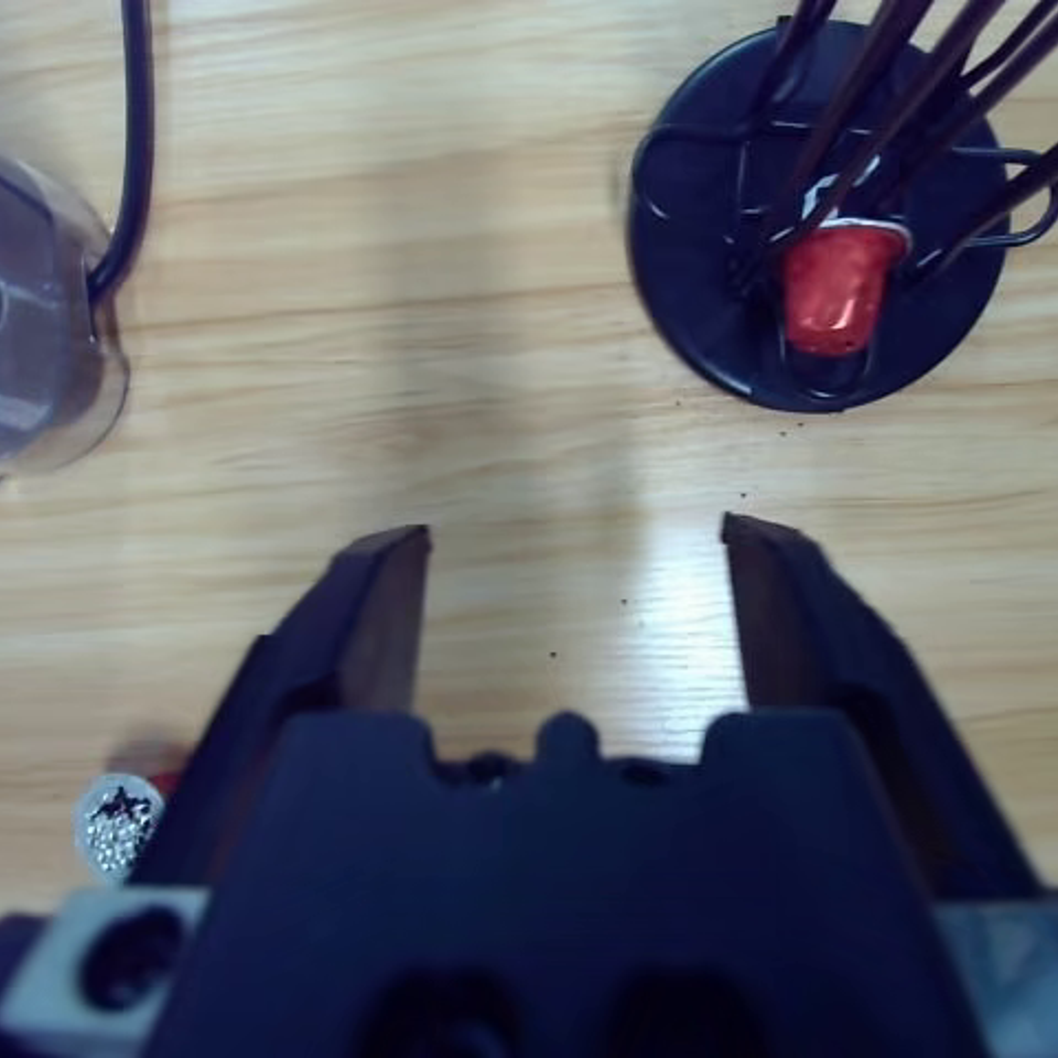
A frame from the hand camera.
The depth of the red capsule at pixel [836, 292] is 16.0 cm.
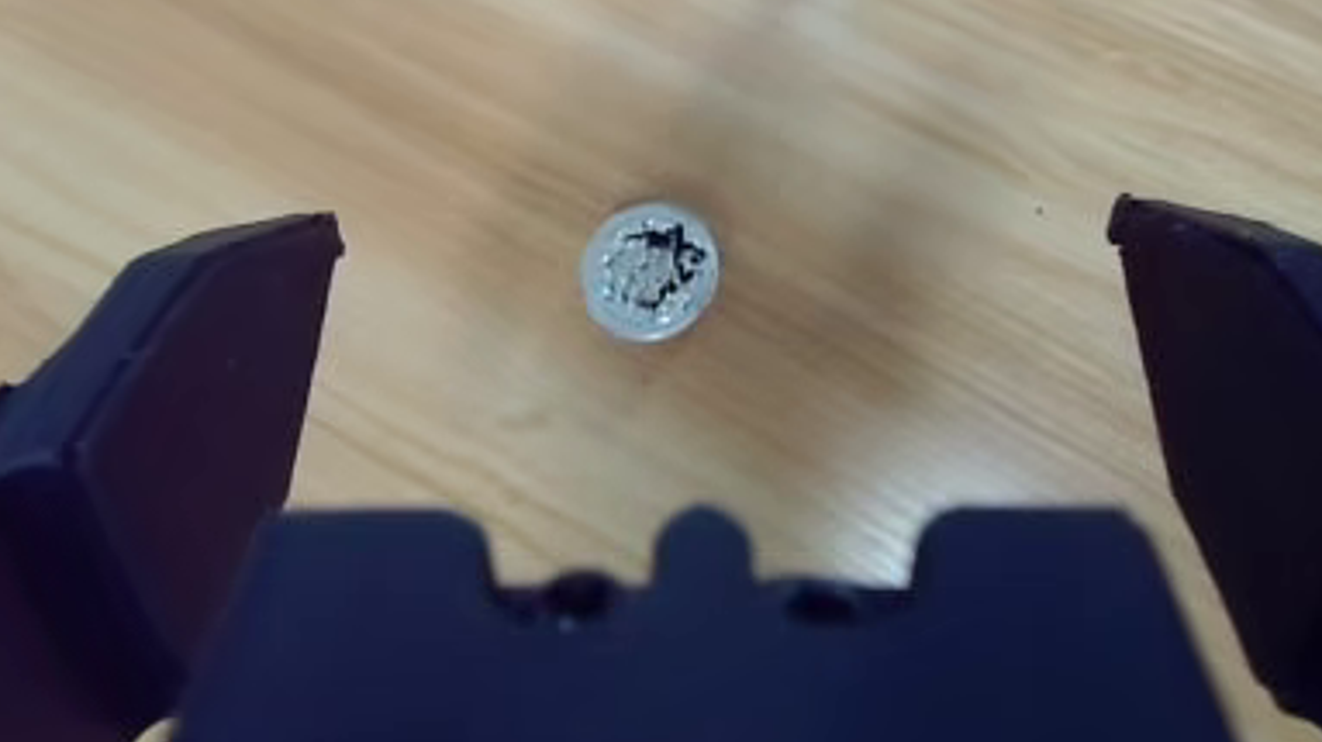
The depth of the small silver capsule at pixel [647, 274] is 25.6 cm.
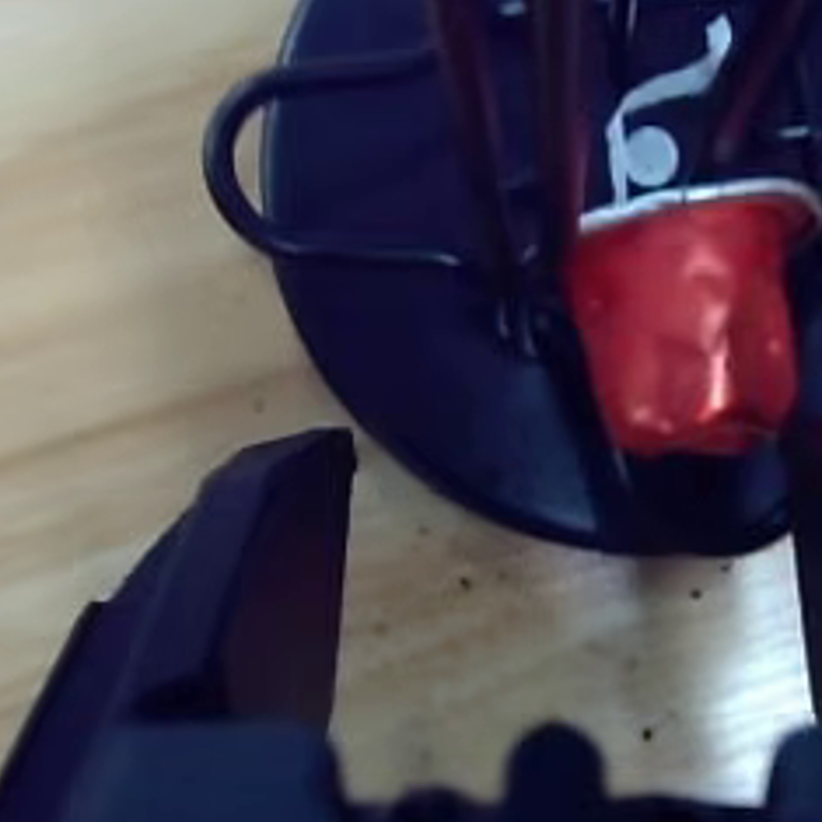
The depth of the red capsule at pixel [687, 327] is 11.2 cm.
